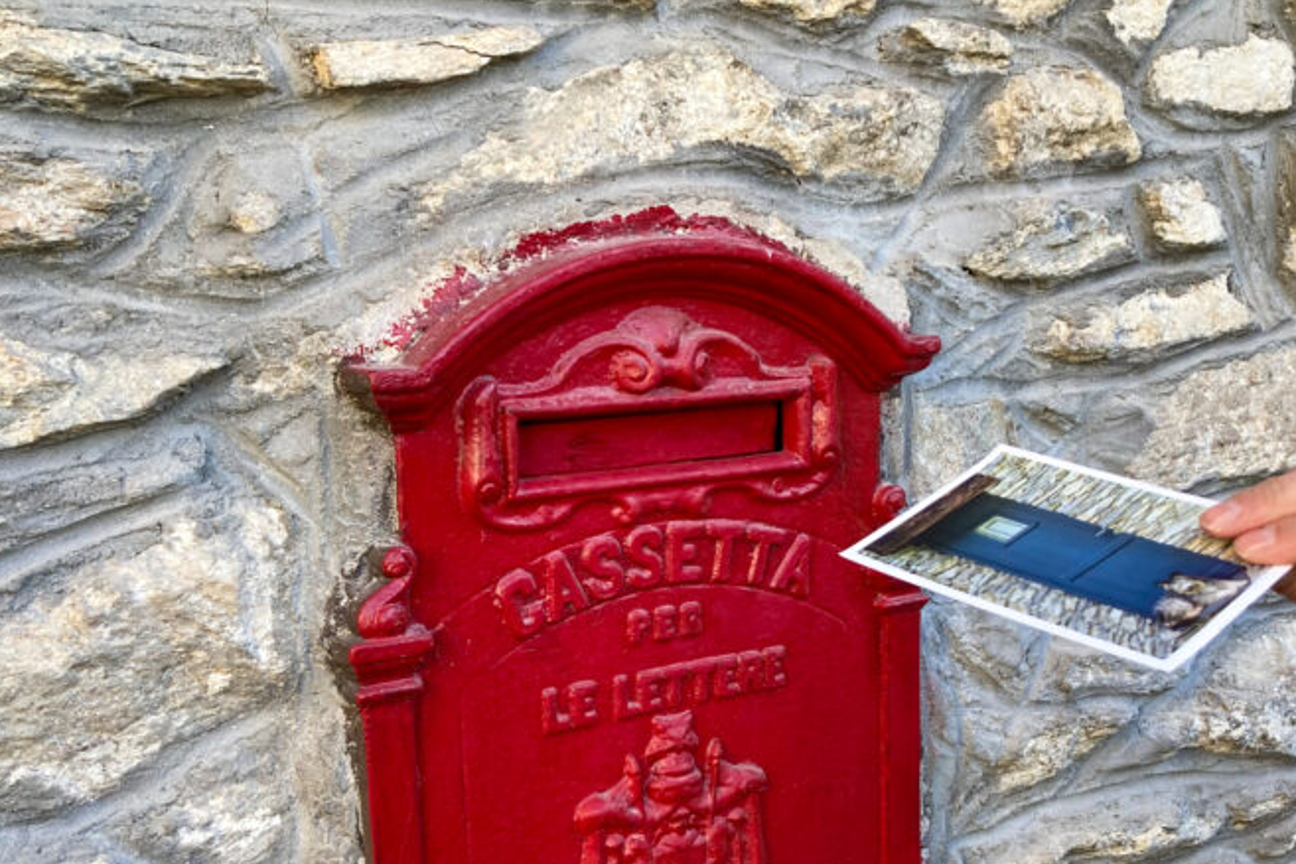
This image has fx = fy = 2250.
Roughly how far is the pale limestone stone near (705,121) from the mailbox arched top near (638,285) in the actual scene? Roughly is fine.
0.08 meters.
